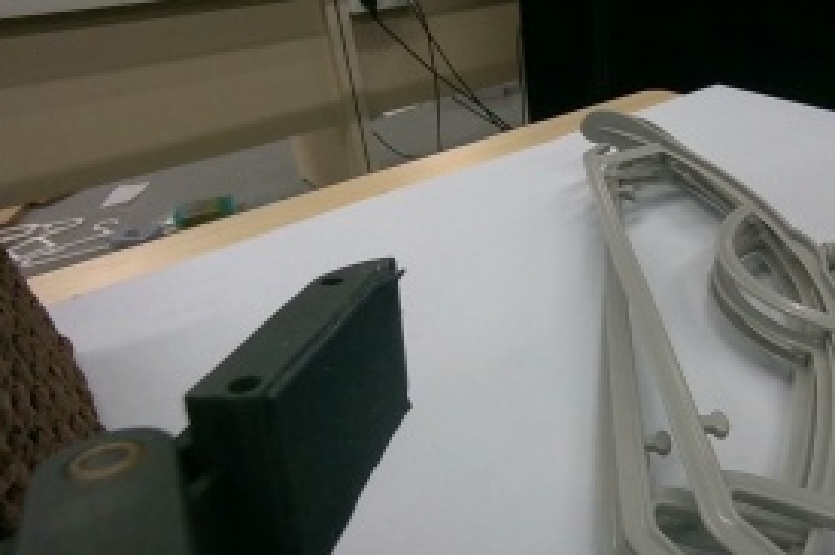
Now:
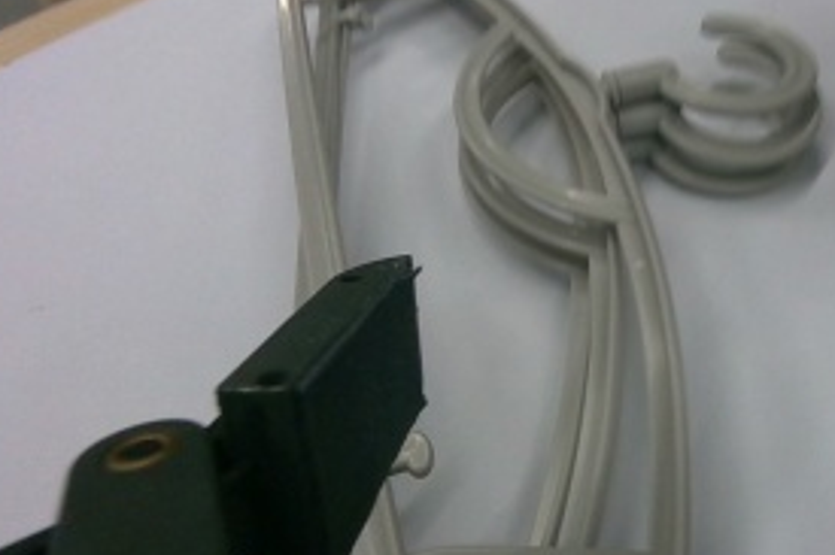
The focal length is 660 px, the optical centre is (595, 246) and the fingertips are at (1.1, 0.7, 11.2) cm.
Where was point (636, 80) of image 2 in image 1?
out of view
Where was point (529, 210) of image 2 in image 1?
[767, 320]
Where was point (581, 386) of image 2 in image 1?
[809, 436]
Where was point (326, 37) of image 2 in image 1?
[613, 200]
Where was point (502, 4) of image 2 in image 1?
[745, 194]
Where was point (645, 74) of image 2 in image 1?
out of view
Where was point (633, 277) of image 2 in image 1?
out of view
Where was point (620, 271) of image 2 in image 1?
out of view
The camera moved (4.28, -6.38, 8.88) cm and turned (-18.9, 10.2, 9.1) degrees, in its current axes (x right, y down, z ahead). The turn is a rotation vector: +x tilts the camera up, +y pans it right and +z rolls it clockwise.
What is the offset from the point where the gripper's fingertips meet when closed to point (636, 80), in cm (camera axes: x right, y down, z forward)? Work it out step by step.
Match in image 1: out of view, so can't triangulate
Depth ≈ 24.5 cm
Right of the camera = (x − centre x) × depth / focal length = (636 − 595) × 24.5 / 660 = 1.5 cm
Down from the camera = (y − centre y) × depth / focal length = (80 − 246) × 24.5 / 660 = -6.2 cm
From the fingertips = (right, down, depth) − fingertips = (1.5, -6.2, 24.5) − (1.1, 0.7, 11.2) = (0.4, -6.9, 13.3) cm
Between the fingers? no
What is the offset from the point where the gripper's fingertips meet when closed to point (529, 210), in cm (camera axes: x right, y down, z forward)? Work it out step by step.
Match in image 1: (767, 320)
Lens distortion: small
Without the rotation = (767, 320) rotated by (18.9, -10.2, -9.1) degrees = (640, 82)
Parallax in y = 82 − 210 = -128 px
Pixels from centre = 82 − 246 = -164 px
Depth = (focal length × move down − pixels from centre × move ahead) / parallax = (660 × (-6.38) − (-164) × 8.88) / (-128) = (-4210.8 − (-1456.32)) / (-128) = -2754.48 / (-128) = 21.5 cm
Right of the camera = (x − centre x) × depth / focal length = (529 − 595) × 21.5 / 660 = -2.1 cm
Down from the camera = (y − centre y) × depth / focal length = (210 − 246) × 21.5 / 660 = -1.2 cm
From the fingertips = (right, down, depth) − fingertips = (-2.1, -1.2, 21.5) − (1.1, 0.7, 11.2) = (-3.2, -1.9, 10.3) cm
Between the fingers? no
